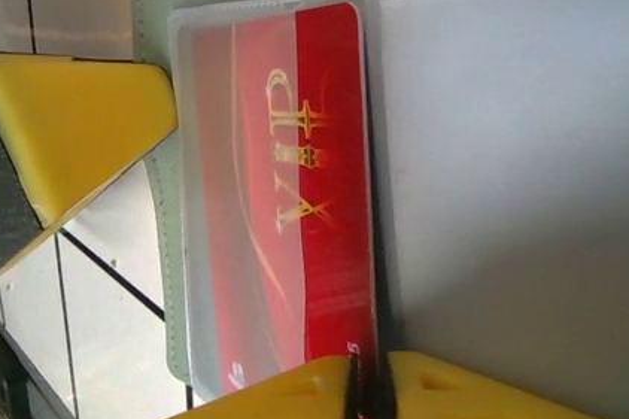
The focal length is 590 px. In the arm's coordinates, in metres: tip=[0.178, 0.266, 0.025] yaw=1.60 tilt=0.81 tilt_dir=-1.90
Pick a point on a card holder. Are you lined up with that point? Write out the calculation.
Card holder: pixel (596, 176)
Going straight down, the gripper lands at: (384, 376)
Gap right in the picture ≈ 0.032 m
Gap up in the picture ≈ 0.037 m
Picture right, in the arm's axes = (cos(yaw), sin(yaw)) = (cos(1.60), sin(1.60)) = (-0.029, 1.000)
Picture up, in the arm's axes = (-sin(yaw), cos(yaw)) = (-1.000, -0.029)
Move = gap right × picture right + gap up × picture up = 0.032 × (-0.029, 1.000) + 0.037 × (-1.000, -0.029) = (-0.038, 0.031) m
New position = tip + move = (0.178, 0.266) + (-0.038, 0.031) = (0.140, 0.297) m
Distance to move = √((-0.038)² + 0.031²) = 0.049 m
Lined up (within 0.02 m)? 0.049 ≥ 0.02, so no
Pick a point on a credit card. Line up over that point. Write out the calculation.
Credit card: pixel (276, 191)
Going straight down, the gripper lands at: (384, 376)
Gap right in the picture ≈ -0.026 m
Gap up in the picture ≈ 0.027 m
Picture right, in the arm's axes = (cos(yaw), sin(yaw)) = (cos(1.60), sin(1.60)) = (-0.029, 1.000)
Picture up, in the arm's axes = (-sin(yaw), cos(yaw)) = (-1.000, -0.029)
Move = gap right × picture right + gap up × picture up = -0.026 × (-0.029, 1.000) + 0.027 × (-1.000, -0.029) = (-0.026, -0.027) m
New position = tip + move = (0.178, 0.266) + (-0.026, -0.027) = (0.152, 0.239) m
Distance to move = √((-0.026)² + (-0.027)²) = 0.037 m
Lined up to begin with (within 0.02 m)? 0.037 ≥ 0.02, so no
